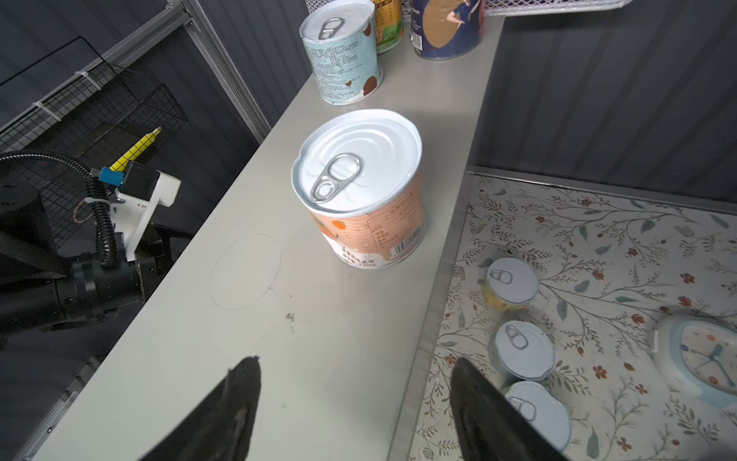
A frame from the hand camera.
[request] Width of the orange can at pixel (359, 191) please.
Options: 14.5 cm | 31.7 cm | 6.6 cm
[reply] 6.6 cm
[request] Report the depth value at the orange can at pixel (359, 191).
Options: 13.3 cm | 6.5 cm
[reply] 13.3 cm
